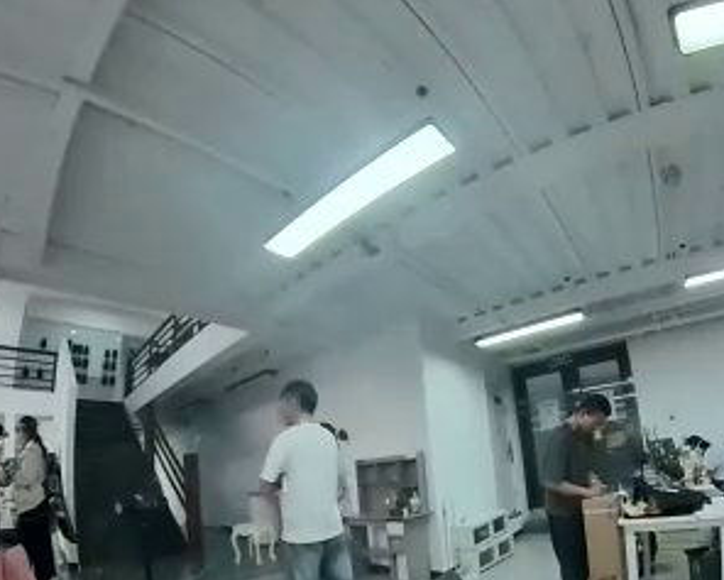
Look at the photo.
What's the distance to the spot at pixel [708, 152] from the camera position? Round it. 1.9 m.
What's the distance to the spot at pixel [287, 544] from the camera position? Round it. 1.7 m.
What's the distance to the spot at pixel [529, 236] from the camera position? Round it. 2.9 m.
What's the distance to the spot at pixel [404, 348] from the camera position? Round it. 3.9 m.
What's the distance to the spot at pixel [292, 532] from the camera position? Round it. 1.7 m.
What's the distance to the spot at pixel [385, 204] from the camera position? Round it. 2.6 m.
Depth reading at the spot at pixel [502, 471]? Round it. 4.4 m.
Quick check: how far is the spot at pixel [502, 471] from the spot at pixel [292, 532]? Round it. 3.7 m.
